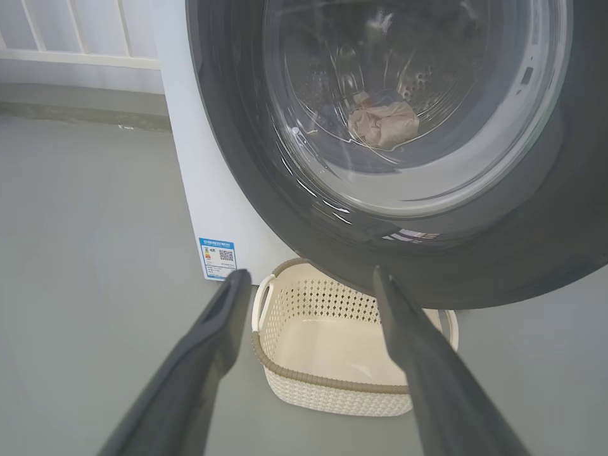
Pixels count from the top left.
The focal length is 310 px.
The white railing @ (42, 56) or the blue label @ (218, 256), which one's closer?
the blue label
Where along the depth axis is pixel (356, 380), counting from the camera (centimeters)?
50.9cm
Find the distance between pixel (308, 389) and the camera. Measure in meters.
0.394m
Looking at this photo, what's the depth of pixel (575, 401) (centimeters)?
47.6cm
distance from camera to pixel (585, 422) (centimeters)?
45.0cm
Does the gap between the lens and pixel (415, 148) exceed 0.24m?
yes
